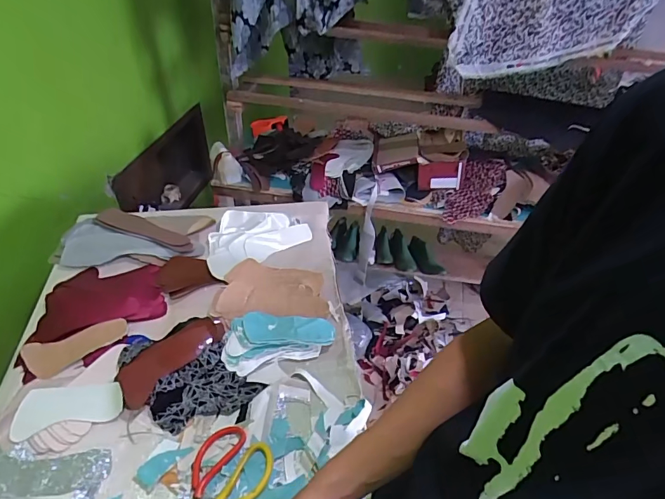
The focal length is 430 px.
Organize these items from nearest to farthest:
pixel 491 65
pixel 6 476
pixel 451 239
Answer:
1. pixel 6 476
2. pixel 491 65
3. pixel 451 239

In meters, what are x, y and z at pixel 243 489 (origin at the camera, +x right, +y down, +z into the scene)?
(-0.128, 0.344, 0.611)

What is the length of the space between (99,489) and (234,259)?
1.563 ft

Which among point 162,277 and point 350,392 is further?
point 162,277

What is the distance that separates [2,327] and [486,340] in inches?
51.36

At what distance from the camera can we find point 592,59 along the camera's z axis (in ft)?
3.482

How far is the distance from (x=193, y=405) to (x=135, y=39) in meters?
1.171

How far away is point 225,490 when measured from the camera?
610mm

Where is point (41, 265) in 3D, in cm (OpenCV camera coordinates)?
(-79.2, 4.4, 116.4)

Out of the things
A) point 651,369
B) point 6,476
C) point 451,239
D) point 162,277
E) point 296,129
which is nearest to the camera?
point 651,369

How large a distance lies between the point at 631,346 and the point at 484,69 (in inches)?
42.66

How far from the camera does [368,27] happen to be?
3.907 ft

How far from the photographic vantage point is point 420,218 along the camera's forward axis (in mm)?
1356

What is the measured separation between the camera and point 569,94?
1336 millimetres

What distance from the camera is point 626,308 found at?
22.0 cm

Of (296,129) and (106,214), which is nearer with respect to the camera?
(106,214)

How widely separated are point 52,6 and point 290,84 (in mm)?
660

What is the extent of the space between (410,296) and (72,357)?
1.425 m

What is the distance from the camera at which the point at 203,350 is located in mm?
765

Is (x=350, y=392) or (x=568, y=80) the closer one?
(x=350, y=392)

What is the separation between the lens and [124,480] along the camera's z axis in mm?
617

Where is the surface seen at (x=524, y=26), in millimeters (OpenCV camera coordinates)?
(467, -541, 1040)

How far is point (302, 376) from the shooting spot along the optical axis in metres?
0.754
